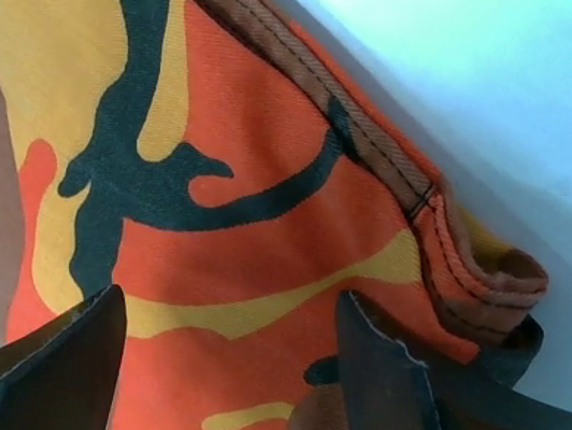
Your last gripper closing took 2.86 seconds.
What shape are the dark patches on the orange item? irregular, with wavy edges
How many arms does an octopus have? eight
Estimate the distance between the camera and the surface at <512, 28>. 11 cm.
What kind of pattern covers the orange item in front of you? a camouflage pattern
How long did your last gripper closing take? 2.86 seconds
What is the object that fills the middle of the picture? It is a piece of cloth with a stitched edge.
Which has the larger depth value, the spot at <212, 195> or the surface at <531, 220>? The spot at <212, 195>.
